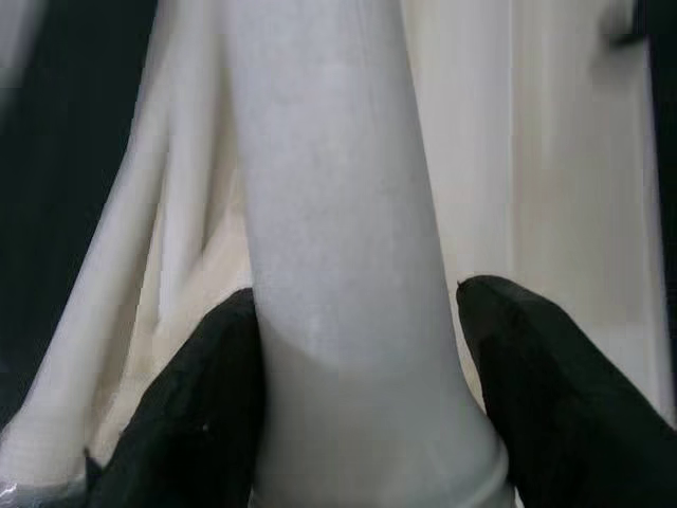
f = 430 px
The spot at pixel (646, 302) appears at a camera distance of 7.7 inches.
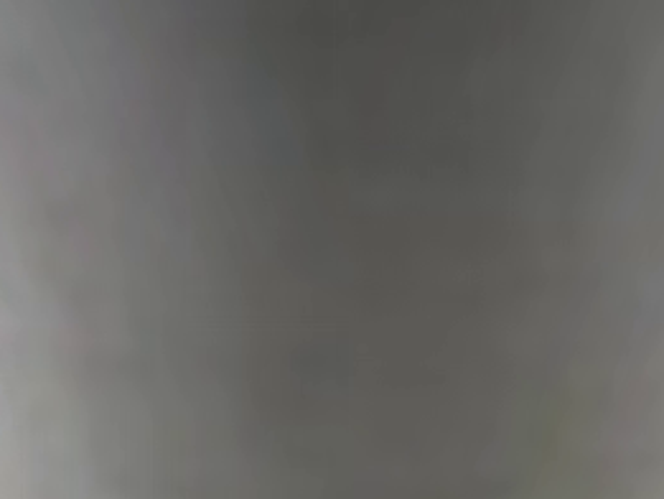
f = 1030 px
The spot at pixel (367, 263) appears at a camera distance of 1.8 inches.
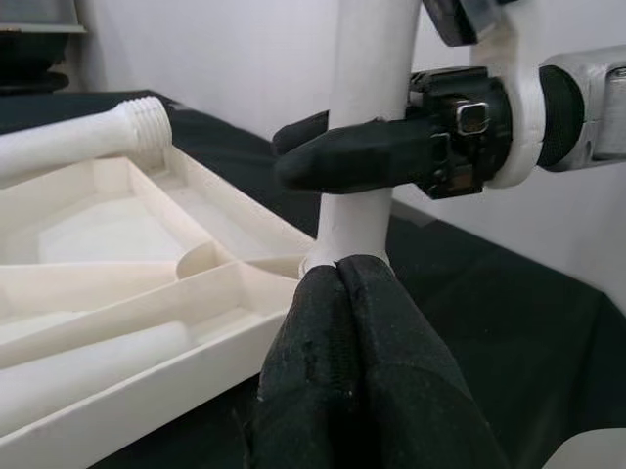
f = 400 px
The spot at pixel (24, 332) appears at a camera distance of 9.1 inches.
